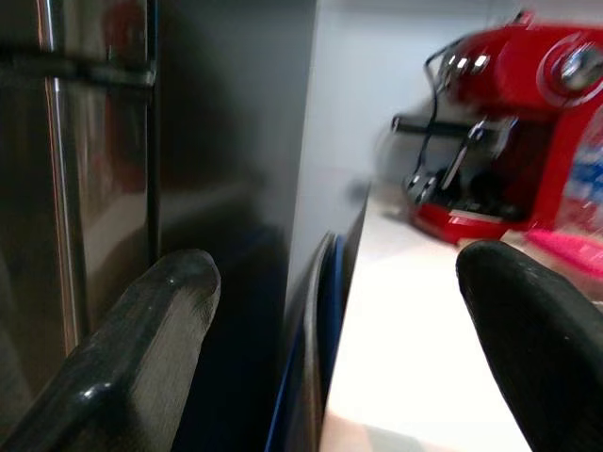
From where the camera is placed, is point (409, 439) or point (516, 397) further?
point (409, 439)

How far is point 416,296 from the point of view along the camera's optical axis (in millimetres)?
332

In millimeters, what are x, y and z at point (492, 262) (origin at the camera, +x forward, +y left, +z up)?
(86, -42, -8)

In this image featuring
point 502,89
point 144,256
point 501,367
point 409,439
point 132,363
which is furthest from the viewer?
point 502,89

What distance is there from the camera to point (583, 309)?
2.55 inches

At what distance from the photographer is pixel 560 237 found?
0.332 m

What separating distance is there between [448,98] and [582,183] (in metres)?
0.250

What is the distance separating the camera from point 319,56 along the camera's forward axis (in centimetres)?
68.1

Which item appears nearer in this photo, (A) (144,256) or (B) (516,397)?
(B) (516,397)

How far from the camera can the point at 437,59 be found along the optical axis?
1.941ft

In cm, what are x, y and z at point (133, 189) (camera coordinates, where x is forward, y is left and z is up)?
(22.3, 10.0, 2.3)

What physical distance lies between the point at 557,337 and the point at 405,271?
12.97 inches

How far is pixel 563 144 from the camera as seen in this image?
17.54 inches

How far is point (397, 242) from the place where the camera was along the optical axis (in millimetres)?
475

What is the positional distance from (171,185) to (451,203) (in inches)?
16.00

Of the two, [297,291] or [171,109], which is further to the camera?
[297,291]

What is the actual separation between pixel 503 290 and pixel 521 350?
1.2 cm

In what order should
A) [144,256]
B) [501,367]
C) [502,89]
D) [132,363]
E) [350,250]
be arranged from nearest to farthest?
[132,363] < [501,367] < [144,256] < [502,89] < [350,250]

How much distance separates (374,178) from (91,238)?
0.571 meters

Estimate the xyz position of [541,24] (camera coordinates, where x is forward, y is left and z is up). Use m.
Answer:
(0.435, -0.271, 0.234)

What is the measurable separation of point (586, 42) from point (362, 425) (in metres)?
0.475

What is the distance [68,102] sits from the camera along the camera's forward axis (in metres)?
0.179

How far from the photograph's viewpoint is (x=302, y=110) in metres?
0.670
